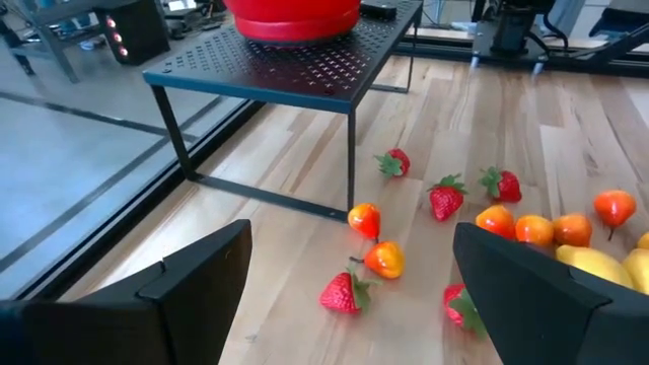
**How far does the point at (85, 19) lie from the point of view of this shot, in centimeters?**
291.9 cm, roughly.

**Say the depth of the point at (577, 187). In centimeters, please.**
Estimated at 36.4 cm.

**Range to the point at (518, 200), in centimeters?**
34.9 cm from the camera.

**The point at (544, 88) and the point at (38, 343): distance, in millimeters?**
Estimated: 666 mm.

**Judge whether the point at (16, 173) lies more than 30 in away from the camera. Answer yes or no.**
yes

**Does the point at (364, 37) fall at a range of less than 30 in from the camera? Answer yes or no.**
yes

